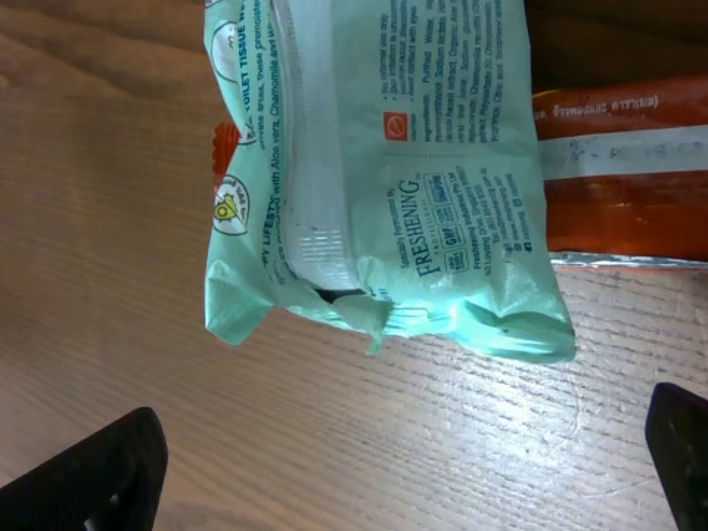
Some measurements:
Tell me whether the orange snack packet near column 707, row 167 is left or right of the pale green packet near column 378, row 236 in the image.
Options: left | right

right

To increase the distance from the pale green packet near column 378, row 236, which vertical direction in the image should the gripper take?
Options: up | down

down

